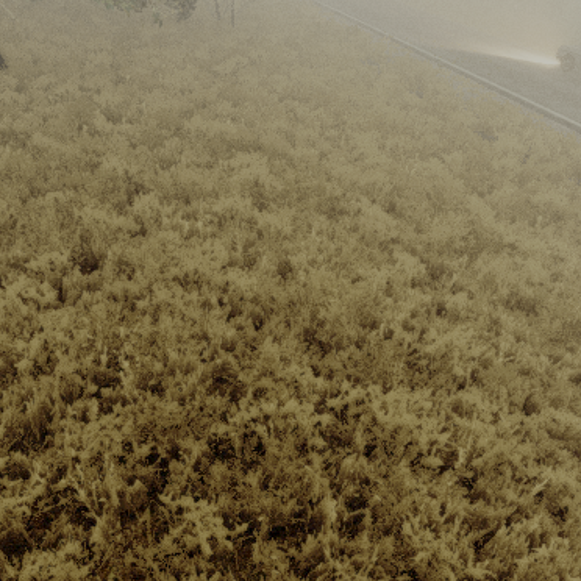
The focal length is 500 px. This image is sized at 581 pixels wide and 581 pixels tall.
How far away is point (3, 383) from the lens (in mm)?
4874

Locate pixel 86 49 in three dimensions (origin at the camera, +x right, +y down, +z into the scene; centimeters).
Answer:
(-547, -654, 1317)

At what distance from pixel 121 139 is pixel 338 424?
266 inches

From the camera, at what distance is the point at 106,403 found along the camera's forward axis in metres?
4.89

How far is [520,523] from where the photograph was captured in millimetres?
4270

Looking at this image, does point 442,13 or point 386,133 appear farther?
point 442,13

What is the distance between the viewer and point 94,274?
5.86m

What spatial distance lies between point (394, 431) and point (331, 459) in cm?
73

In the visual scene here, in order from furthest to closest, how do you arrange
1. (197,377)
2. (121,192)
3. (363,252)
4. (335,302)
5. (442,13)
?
1. (442,13)
2. (121,192)
3. (363,252)
4. (335,302)
5. (197,377)

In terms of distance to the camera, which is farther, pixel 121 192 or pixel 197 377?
pixel 121 192

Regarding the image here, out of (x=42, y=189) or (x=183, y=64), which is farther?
(x=183, y=64)

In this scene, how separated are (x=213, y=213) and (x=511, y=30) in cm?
2763

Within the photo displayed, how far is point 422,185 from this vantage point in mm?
8626

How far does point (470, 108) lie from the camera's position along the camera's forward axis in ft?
42.3

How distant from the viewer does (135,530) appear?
408 cm

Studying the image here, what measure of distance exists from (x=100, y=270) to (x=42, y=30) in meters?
11.4

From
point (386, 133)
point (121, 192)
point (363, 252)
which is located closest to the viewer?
point (363, 252)

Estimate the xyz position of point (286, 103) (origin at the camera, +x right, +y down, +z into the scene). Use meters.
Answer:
(-0.08, -4.52, 11.66)

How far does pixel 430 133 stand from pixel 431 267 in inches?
215

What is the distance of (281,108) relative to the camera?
415 inches

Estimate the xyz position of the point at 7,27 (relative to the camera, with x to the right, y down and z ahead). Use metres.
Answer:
(-7.78, -7.29, 13.50)

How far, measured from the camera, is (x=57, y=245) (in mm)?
6081

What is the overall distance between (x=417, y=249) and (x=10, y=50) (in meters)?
10.4
